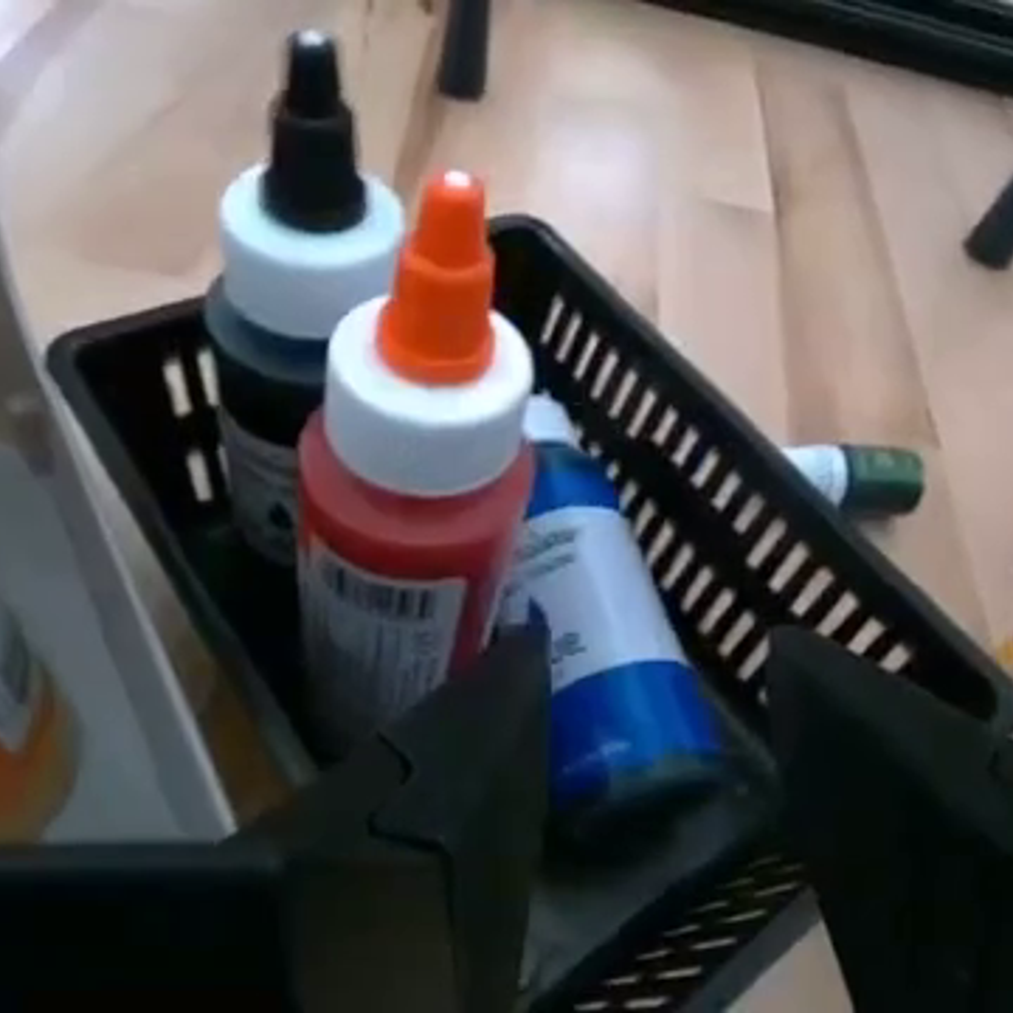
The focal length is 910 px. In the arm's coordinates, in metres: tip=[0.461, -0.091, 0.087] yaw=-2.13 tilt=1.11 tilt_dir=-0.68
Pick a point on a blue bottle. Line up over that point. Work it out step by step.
Blue bottle: pixel (634, 733)
Where the gripper would land: (532, 922)
Error right in the image ≈ 0.009 m
Error up in the image ≈ 0.019 m
Image right, in the arm's axes = (cos(yaw), sin(yaw)) = (cos(-2.13), sin(-2.13)) = (-0.531, -0.848)
Image up, in the arm's axes = (-sin(yaw), cos(yaw)) = (0.848, -0.531)
Move = error right * image right + error up * image up = 0.009 * (-0.531, -0.848) + 0.019 * (0.848, -0.531) = (0.011, -0.018) m
Target = tip + move = (0.461, -0.091) + (0.011, -0.018) = (0.472, -0.109) m
Distance to move = sqrt(0.011^2 + (-0.018)^2) = 0.021 m
Lined up already (within 0.02 m)? 0.021 >= 0.02, so no
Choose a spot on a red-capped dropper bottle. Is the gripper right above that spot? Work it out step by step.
Red-capped dropper bottle: pixel (415, 460)
Where the gripper would land: (532, 922)
Error right in the image ≈ -0.033 m
Error up in the image ≈ 0.023 m
Image right, in the arm's axes = (cos(yaw), sin(yaw)) = (cos(-2.13), sin(-2.13)) = (-0.531, -0.848)
Image up, in the arm's axes = (-sin(yaw), cos(yaw)) = (0.848, -0.531)
Move = error right * image right + error up * image up = -0.033 * (-0.531, -0.848) + 0.023 * (0.848, -0.531) = (0.037, 0.016) m
Target = tip + move = (0.461, -0.091) + (0.037, 0.016) = (0.498, -0.075) m
Distance to move = sqrt(0.037^2 + 0.016^2) = 0.040 m
Lined up (within 0.02 m)? 0.040 >= 0.02, so no
